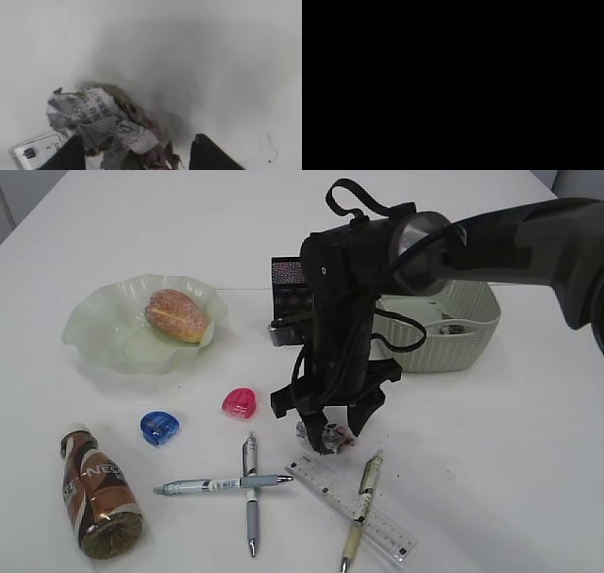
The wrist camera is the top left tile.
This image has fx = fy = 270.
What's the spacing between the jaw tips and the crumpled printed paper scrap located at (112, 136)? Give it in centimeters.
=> Around 1.1 centimeters.
